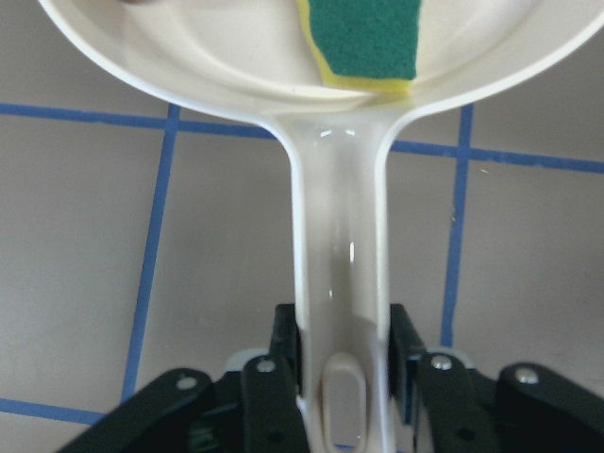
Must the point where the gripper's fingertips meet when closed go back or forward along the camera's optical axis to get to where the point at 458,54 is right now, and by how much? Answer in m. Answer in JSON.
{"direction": "forward", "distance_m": 0.026}

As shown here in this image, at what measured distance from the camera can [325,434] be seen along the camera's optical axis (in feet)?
0.478

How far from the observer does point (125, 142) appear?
35.9 cm

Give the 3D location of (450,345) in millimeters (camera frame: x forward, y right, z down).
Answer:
(334, 107, 91)

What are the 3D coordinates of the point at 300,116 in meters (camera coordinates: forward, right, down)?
(0.153, -0.003, -0.038)

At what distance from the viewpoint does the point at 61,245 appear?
0.350m

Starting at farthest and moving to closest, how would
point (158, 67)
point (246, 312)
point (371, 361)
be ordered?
point (246, 312)
point (158, 67)
point (371, 361)

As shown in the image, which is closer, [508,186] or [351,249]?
[351,249]

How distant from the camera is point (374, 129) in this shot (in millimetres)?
149

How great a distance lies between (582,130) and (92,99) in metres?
0.400

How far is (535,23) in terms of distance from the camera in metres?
0.164

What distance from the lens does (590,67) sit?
1.178ft

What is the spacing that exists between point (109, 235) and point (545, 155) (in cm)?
35.3

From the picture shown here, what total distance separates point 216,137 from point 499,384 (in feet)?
0.979

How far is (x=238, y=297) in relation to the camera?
0.342m

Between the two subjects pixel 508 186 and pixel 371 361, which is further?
pixel 508 186

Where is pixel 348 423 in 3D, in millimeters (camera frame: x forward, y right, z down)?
(149, 13, 67)

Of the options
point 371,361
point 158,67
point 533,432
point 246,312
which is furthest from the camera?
point 246,312

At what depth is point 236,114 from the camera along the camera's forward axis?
0.146 m

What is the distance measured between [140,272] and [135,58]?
0.218m

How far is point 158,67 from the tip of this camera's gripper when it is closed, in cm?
12.3

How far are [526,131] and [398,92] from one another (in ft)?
0.714

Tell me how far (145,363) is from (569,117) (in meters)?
0.386

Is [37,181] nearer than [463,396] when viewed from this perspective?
No

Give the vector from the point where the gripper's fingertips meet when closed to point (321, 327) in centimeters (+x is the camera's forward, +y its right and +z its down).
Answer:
(-1.0, -0.7, -0.4)

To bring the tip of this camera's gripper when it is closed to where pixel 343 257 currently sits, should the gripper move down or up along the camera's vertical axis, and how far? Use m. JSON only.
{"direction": "up", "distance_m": 0.028}

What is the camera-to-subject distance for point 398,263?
343mm
